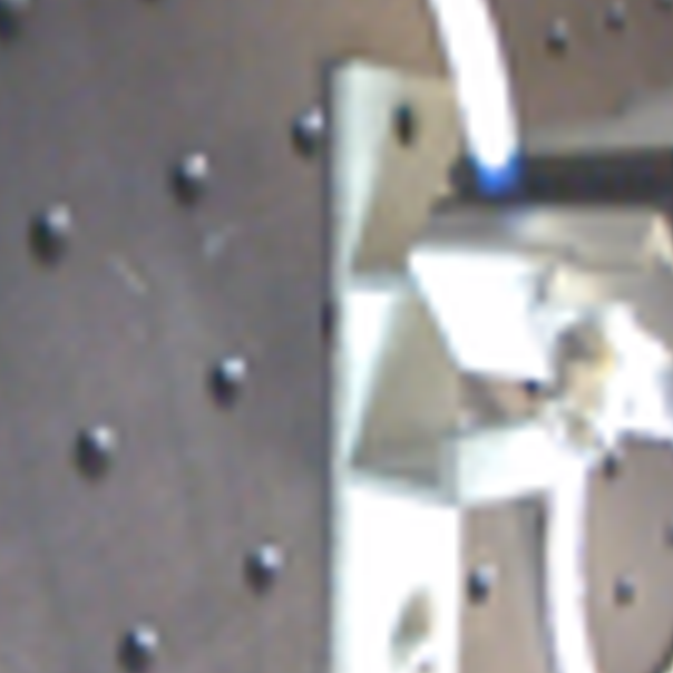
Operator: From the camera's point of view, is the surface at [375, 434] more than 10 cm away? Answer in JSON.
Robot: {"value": true}
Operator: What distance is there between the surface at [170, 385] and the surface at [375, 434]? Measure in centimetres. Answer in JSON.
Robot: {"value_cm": 4.0}
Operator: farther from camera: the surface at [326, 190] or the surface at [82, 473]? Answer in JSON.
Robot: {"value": "surface at [326, 190]"}
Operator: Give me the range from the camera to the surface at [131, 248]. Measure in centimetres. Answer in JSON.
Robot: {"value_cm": 15.0}
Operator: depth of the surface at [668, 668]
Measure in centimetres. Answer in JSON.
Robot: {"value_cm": 25.7}
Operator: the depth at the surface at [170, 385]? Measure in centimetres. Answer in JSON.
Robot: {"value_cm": 15.5}
